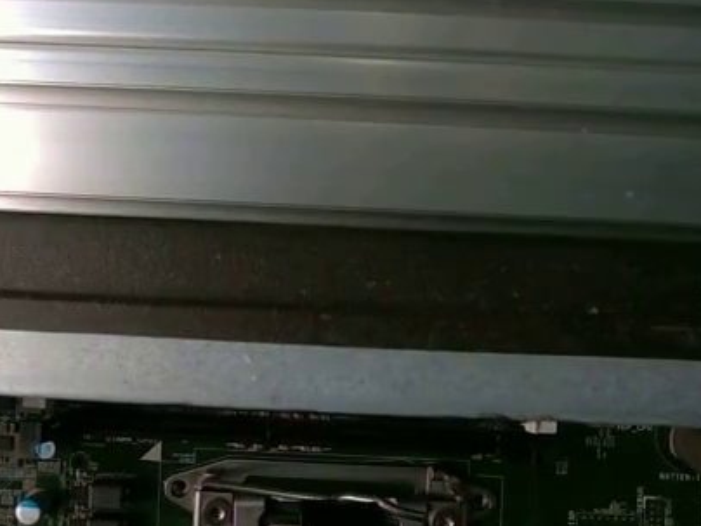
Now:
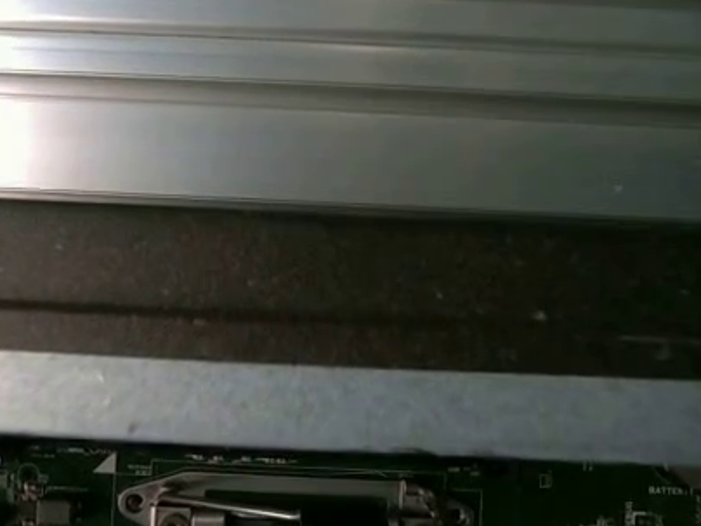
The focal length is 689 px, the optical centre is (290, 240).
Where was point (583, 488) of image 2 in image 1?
[597, 474]
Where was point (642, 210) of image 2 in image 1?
[651, 215]
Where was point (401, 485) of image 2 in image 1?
[428, 471]
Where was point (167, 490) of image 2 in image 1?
[210, 476]
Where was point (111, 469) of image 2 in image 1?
[157, 457]
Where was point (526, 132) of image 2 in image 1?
[542, 141]
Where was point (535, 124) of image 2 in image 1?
[550, 133]
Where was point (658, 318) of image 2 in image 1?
[684, 312]
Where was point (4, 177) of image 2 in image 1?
[49, 184]
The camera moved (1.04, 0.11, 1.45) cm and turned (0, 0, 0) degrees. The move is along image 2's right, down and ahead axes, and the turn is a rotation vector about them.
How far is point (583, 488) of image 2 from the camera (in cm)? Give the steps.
In image 1: (597, 474)
Lens distortion: small
With the camera's turn undone = (597, 474) rotated by (0, 0, 0) degrees = (597, 474)
Shift in x = 597 - 583 = 14 px
Pixels from centre = 597 - 290 = 307 px
Depth = (focal length × move right - pixels from centre × move ahead) / shift = (689 × 1.04 - 307 × 1.45) / 14 = (716.56 - 445.15) / 14 = 271.41 / 14 = 19.4 cm
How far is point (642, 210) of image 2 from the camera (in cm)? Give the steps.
In image 1: (651, 215)
Lens distortion: small
With the camera's turn undone = (651, 215) rotated by (0, 0, 0) degrees = (651, 215)
Shift in x = 651 - 642 = 9 px, too small to triangulate
Depth by eye ≈ 22.6 cm
